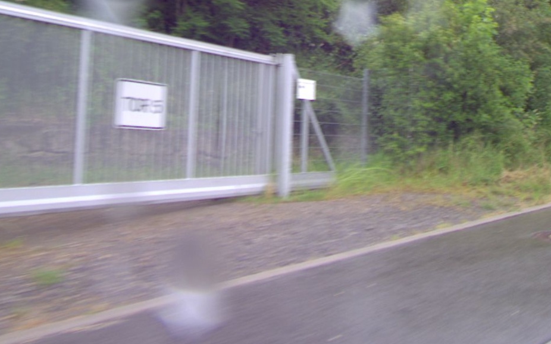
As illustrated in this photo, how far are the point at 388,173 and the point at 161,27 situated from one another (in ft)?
24.4

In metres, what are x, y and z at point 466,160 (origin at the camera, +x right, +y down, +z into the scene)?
(3.40, -0.21, 10.74)

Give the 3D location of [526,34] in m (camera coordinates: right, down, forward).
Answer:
(5.41, -2.86, 12.67)

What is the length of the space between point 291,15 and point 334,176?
31.8ft

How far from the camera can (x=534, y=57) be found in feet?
40.3

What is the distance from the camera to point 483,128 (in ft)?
36.1

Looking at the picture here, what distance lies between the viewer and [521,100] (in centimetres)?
1127

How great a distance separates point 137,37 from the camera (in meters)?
14.4

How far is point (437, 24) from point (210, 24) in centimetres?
553

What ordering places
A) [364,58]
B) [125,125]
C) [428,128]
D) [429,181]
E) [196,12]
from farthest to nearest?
[364,58] > [196,12] > [428,128] > [429,181] > [125,125]

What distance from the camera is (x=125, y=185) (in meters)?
9.23

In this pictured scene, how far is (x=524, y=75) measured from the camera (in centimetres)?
1162

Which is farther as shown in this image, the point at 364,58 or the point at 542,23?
the point at 364,58

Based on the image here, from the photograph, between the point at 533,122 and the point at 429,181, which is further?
the point at 533,122

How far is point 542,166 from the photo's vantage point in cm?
1080

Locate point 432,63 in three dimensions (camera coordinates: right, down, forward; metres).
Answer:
(2.94, -1.97, 11.04)

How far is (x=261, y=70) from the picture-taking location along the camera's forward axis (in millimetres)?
8839

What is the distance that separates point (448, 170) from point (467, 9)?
125 inches

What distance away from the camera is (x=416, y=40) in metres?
10.6

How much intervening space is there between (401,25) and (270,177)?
394 centimetres

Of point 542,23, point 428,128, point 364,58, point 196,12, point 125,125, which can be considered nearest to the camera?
point 125,125

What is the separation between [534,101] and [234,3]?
25.5 feet

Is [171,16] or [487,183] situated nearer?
[487,183]
